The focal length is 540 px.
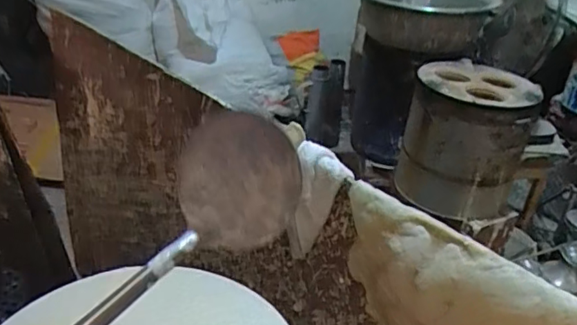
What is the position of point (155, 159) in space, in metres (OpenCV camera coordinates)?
(-0.292, -0.006, 1.191)

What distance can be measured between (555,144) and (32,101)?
239.7 centimetres

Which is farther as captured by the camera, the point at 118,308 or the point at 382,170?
the point at 382,170

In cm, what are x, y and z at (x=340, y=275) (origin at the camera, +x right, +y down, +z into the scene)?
(8.0, 17.4, 82.9)

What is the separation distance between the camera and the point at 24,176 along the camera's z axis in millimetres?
1197

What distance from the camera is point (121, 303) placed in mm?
325

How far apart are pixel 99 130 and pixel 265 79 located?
1.628 m

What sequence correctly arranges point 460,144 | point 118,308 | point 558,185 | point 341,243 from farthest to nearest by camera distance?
point 558,185
point 460,144
point 341,243
point 118,308

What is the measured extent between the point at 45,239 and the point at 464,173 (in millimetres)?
1148

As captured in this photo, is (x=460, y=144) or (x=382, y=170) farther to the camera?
(x=382, y=170)

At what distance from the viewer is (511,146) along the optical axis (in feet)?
5.095

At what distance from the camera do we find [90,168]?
4.665 ft

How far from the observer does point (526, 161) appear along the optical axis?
6.511 feet

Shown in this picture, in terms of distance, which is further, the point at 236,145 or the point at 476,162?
the point at 476,162

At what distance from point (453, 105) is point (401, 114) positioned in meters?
0.352

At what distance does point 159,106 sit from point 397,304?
25.98 inches

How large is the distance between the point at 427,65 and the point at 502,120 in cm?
38.1

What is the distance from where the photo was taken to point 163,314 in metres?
0.707

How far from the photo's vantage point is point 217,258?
106.0 centimetres

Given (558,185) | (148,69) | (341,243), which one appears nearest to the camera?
(341,243)

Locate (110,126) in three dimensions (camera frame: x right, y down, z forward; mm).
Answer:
(-430, -87, 1312)

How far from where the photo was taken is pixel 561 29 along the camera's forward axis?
190.4cm

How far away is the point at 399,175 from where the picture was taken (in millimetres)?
1846
